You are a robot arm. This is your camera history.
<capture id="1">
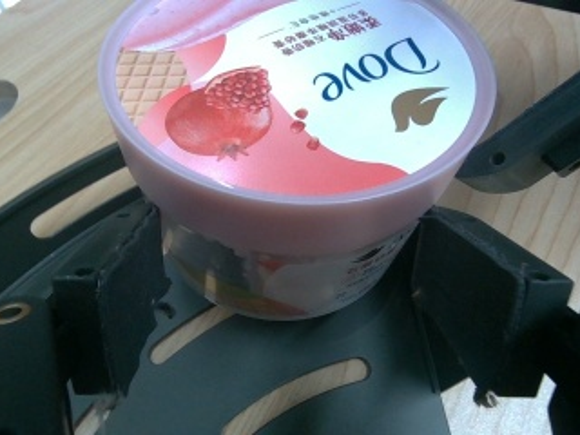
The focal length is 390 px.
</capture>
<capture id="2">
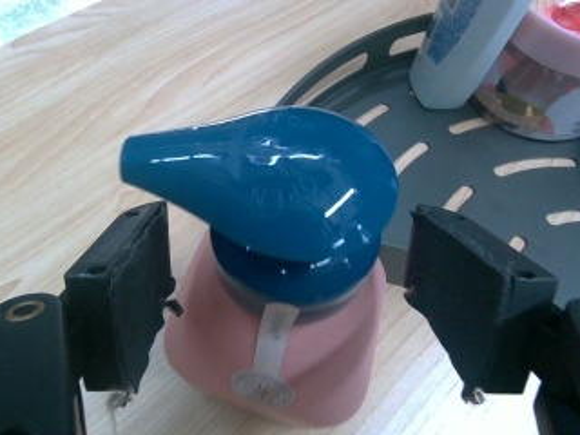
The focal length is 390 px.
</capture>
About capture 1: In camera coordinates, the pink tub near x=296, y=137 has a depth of 7.3 cm.
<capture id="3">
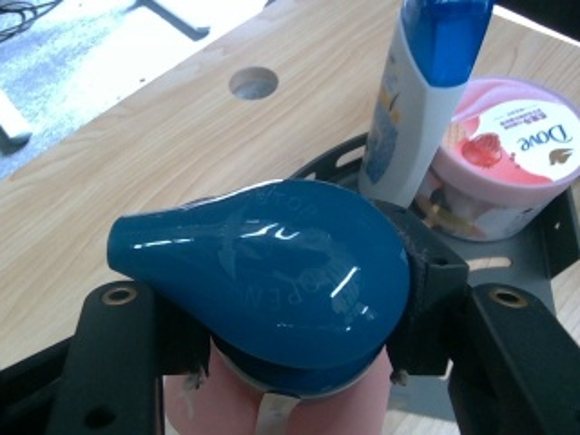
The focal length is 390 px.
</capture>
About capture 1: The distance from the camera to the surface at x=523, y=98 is 22.3 cm.
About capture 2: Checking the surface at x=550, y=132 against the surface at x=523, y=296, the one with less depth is the surface at x=523, y=296.
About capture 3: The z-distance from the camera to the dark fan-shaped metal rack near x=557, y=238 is 27.9 cm.
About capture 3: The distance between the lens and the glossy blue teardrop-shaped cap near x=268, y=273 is 7.3 cm.
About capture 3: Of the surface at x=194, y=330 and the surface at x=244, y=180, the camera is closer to the surface at x=194, y=330.
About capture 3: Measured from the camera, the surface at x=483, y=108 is 27.1 cm away.
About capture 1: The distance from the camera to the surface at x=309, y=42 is 9.0 cm.
